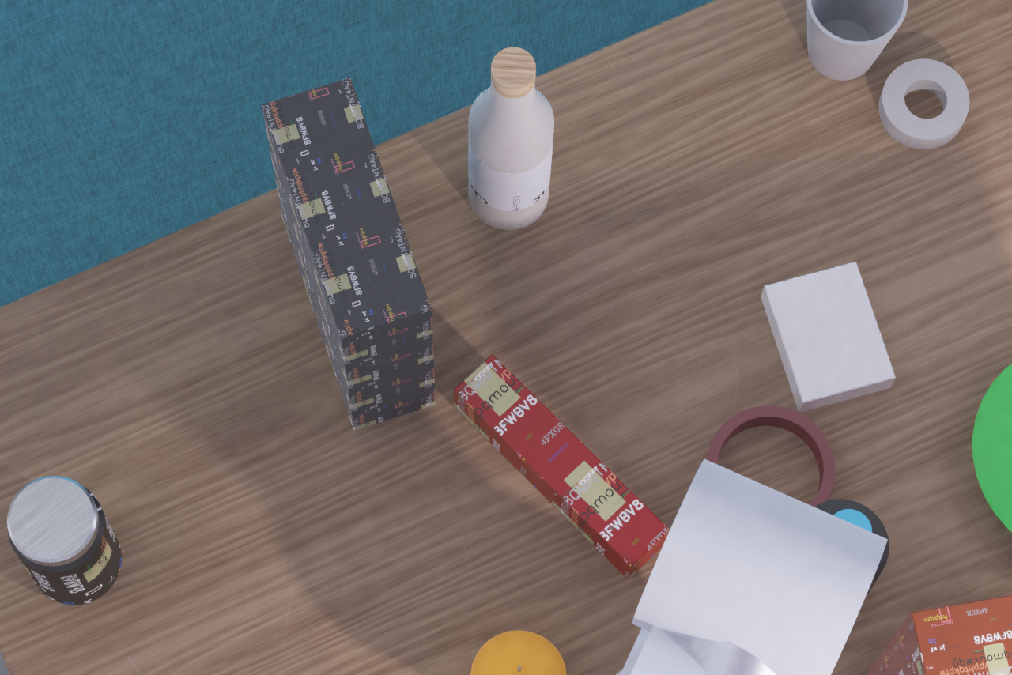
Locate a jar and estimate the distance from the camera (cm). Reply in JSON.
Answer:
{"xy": [64, 540], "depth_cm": 184.4}

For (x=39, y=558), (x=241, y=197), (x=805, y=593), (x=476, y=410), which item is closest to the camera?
(x=805, y=593)

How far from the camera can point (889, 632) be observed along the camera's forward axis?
196.1cm

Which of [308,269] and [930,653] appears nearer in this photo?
[930,653]

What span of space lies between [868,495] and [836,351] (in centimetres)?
10.7

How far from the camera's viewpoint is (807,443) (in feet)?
6.56

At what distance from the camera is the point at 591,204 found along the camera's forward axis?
2059mm

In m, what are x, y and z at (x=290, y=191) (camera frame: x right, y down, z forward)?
(-0.143, -0.097, 1.834)

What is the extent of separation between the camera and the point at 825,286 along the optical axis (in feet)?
6.60

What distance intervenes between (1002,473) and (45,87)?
1021 millimetres

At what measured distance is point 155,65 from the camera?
2.62m

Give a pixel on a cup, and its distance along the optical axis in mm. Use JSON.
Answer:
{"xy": [850, 34], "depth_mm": 2100}

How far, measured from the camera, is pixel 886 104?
6.778 feet

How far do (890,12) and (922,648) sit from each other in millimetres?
562

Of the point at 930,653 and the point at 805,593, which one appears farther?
the point at 930,653

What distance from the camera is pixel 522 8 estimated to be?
2890 millimetres

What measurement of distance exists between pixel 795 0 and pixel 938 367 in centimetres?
30.9

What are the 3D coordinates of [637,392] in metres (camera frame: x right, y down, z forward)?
(0.096, 0.040, 2.014)

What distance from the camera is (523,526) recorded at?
198.2cm
